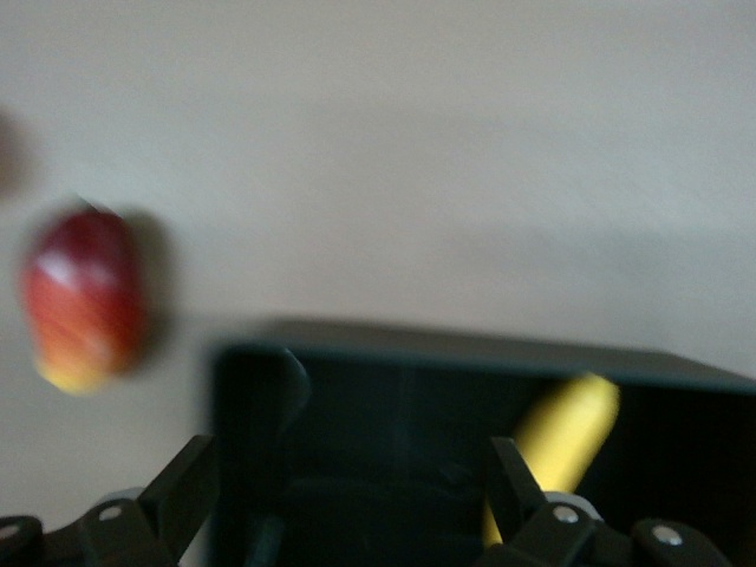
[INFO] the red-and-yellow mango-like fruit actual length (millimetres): 105
